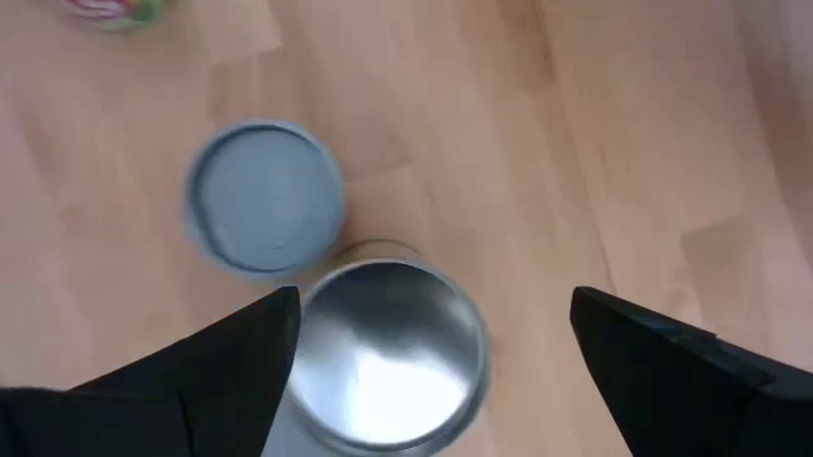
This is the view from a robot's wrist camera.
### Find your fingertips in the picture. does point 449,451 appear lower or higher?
lower

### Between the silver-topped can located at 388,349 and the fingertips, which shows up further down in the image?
the silver-topped can located at 388,349

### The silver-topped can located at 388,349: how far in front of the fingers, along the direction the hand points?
1.6 centimetres

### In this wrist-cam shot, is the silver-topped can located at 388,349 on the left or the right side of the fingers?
left

